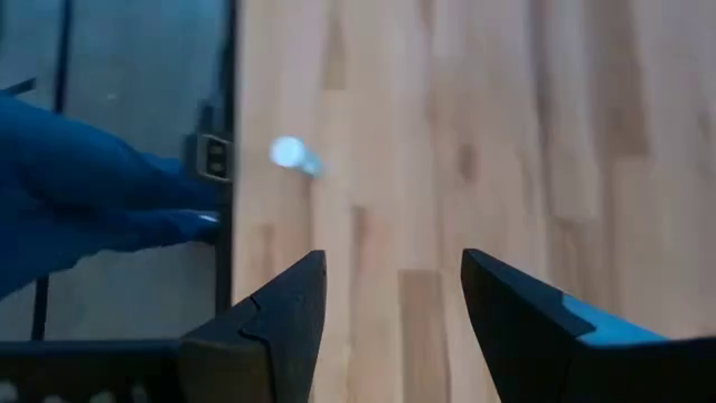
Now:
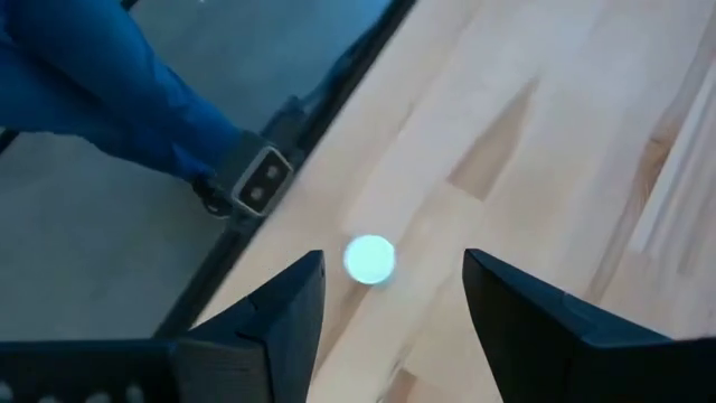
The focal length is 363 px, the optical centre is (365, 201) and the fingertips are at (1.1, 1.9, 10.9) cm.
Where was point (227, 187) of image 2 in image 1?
[195, 170]
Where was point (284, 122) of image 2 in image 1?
[206, 117]
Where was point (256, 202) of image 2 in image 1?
[219, 172]
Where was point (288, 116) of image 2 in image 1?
[206, 113]
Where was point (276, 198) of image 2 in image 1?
[230, 166]
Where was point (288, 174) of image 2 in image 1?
[228, 147]
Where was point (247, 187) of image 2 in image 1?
[208, 164]
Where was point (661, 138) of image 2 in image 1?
out of view
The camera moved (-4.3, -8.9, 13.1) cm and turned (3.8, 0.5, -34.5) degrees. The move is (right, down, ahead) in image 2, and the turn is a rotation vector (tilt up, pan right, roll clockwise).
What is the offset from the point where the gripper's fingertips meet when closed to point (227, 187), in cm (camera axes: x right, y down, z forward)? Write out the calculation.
In image 1: (195, 170)
Lens distortion: small
Without the rotation = (195, 170) rotated by (-3.8, -0.5, 34.5) degrees = (234, 102)
Shift in y = 102 - 187 = -85 px
Pixels from centre = 102 - 201 = -99 px
Depth = (focal length × move down - pixels from centre × move ahead) / shift = (363 × (-8.9) - (-99) × 13.1) / (-85) = (-3230.7 - (-1296.9)) / (-85) = -1933.8 / (-85) = 22.8 cm
Right of the camera = (x - centre x) × depth / focal length = (227 - 365) × 22.8 / 363 = -8.7 cm
Down from the camera = (y - centre y) × depth / focal length = (187 - 201) × 22.8 / 363 = -0.9 cm
From the fingertips = (right, down, depth) - fingertips = (-8.7, -0.9, 22.8) - (1.1, 1.9, 10.9) = (-9.8, -2.8, 11.9) cm
Between the fingers? no
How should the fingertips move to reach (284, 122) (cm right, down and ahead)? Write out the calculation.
In image 1: (206, 117)
Lens distortion: small
Without the rotation = (206, 117) rotated by (-3.8, -0.5, 34.5) degrees = (273, 66)
Shift in y = 66 - 122 = -56 px
Pixels from centre = 66 - 201 = -135 px
Depth = (focal length × move down - pixels from centre × move ahead) / shift = (363 × (-8.9) - (-135) × 13.1) / (-56) = (-3230.7 - (-1768.5)) / (-56) = -1462.2 / (-56) = 26.1 cm
Right of the camera = (x - centre x) × depth / focal length = (284 - 365) × 26.1 / 363 = -5.8 cm
Down from the camera = (y - centre y) × depth / focal length = (122 - 201) × 26.1 / 363 = -5.7 cm
From the fingertips = (right, down, depth) - fingertips = (-5.8, -5.7, 26.1) - (1.1, 1.9, 10.9) = (-6.9, -7.6, 15.2) cm
Between the fingers? no
